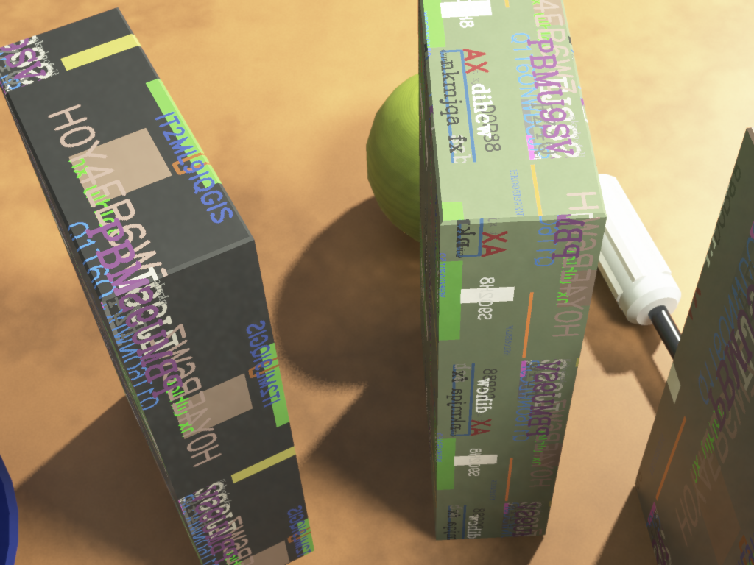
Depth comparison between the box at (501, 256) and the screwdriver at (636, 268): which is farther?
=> the screwdriver
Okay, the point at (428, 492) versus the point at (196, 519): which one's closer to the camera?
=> the point at (196, 519)
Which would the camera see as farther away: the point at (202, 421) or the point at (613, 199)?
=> the point at (613, 199)
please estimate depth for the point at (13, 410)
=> 17.8 inches
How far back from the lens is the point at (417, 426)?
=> 17.3 inches
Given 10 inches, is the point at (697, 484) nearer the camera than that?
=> nope
